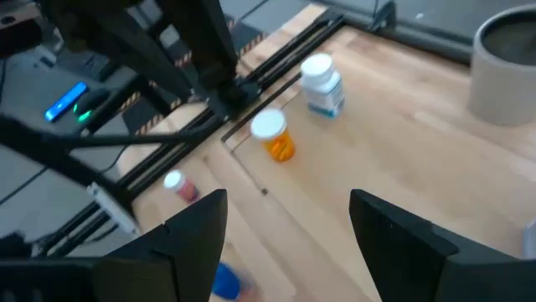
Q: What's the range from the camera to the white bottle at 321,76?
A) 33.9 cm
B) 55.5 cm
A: A
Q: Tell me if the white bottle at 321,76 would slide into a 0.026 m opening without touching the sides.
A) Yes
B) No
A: B
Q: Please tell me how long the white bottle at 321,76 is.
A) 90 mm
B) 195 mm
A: A
